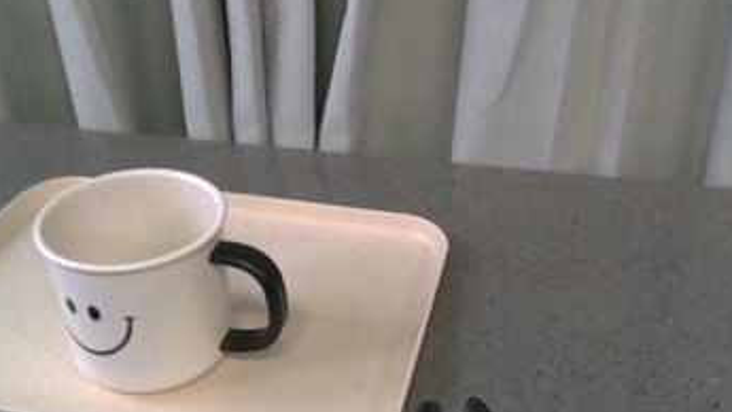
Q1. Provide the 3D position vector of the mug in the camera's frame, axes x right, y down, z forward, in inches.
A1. (-4.5, 0.9, 15.5)

